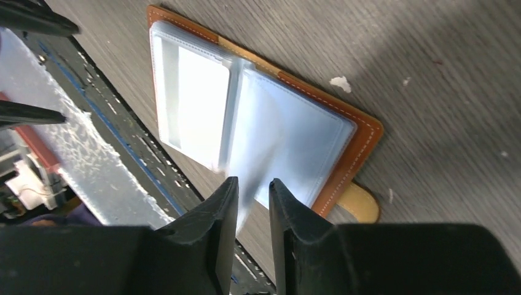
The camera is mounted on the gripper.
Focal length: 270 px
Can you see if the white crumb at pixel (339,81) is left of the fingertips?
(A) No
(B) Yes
A
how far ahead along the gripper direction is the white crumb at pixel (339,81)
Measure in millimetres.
21 mm
